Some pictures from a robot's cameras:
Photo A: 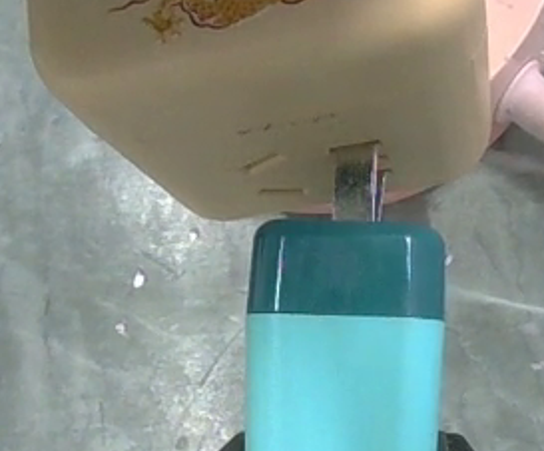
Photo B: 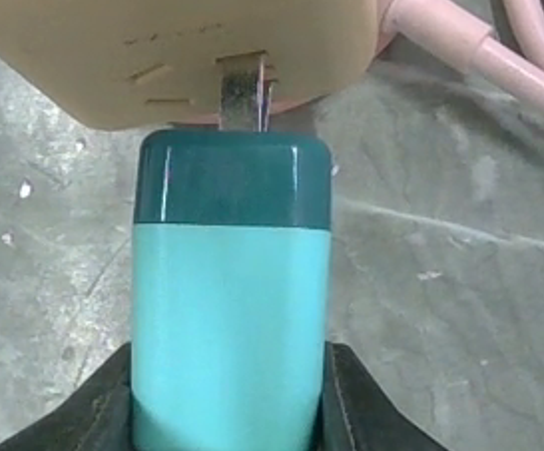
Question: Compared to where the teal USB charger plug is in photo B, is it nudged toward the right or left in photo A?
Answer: right

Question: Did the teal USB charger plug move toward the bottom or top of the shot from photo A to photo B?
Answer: top

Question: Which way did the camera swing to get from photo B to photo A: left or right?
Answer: left

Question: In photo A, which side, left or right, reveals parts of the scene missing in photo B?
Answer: left

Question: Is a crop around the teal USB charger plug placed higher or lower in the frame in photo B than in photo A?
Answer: higher

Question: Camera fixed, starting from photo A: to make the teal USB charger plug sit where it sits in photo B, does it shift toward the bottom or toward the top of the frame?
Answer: toward the top

